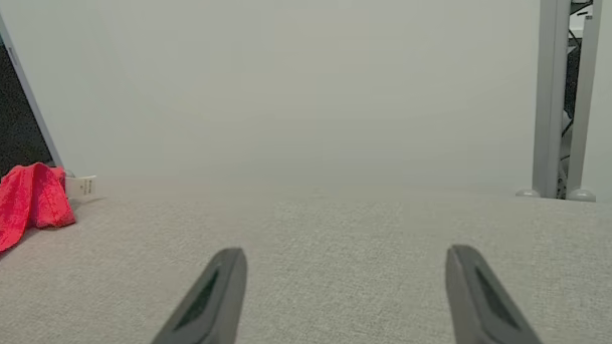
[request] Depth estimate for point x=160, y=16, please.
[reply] 85.1 centimeters
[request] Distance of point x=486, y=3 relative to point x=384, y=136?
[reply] 23.2 centimeters
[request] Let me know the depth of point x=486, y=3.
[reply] 62.5 centimeters
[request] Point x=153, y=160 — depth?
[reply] 99.7 centimeters
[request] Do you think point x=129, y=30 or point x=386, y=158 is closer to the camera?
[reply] point x=386, y=158
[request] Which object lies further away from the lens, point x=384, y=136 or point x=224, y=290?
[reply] point x=384, y=136
